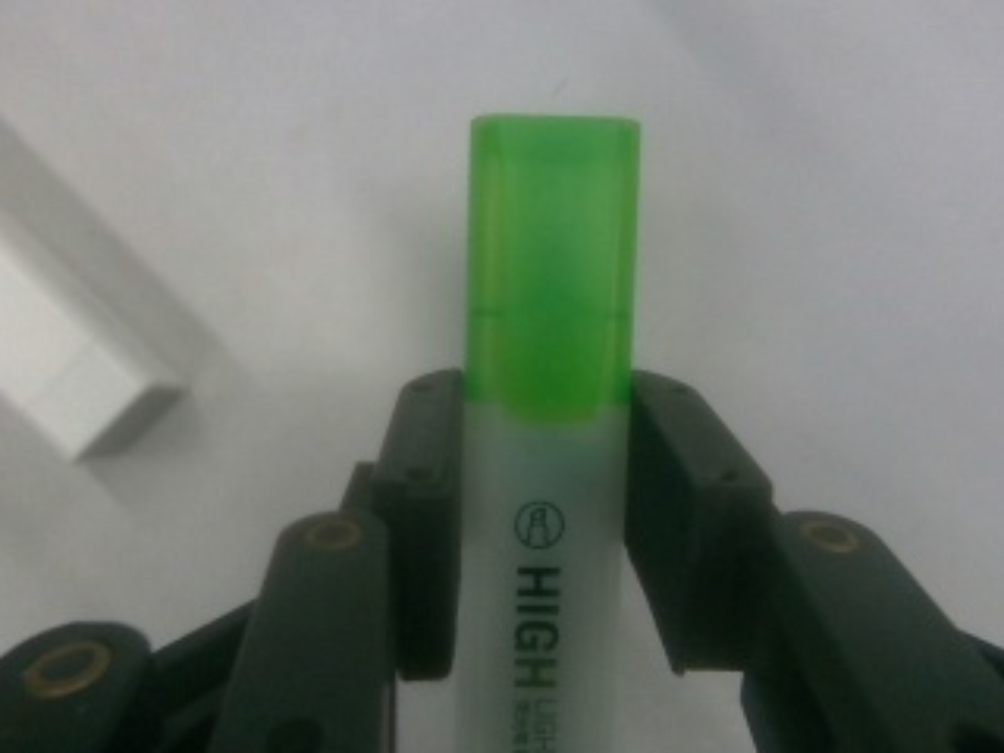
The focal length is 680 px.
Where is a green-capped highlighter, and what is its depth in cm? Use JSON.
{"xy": [553, 164], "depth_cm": 7.7}
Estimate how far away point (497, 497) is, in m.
0.081
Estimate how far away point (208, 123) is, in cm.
13.5
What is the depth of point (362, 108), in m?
0.136
